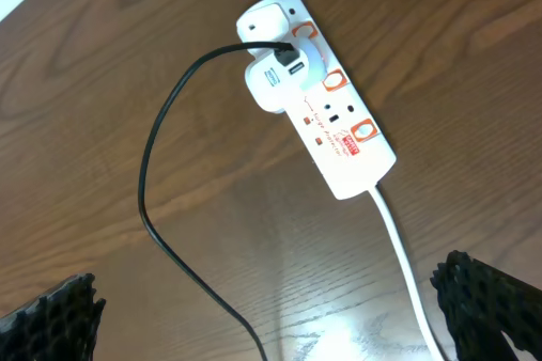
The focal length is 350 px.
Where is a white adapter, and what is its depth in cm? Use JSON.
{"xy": [297, 81], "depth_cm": 29.4}
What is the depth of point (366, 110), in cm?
31.5
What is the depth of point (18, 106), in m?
0.46
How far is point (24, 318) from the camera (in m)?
0.07
